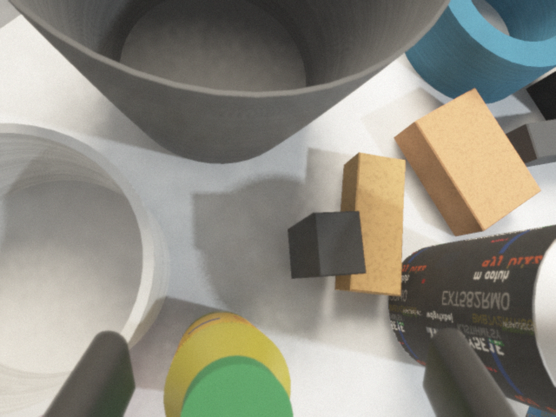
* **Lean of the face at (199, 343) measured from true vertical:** 23 degrees
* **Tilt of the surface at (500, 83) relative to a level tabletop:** 90 degrees
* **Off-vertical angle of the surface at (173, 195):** 90 degrees
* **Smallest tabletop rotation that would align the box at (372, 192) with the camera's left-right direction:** 84 degrees
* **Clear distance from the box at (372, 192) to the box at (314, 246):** 0.4 cm
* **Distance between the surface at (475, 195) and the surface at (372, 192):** 6.4 cm
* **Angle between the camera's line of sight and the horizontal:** 74 degrees
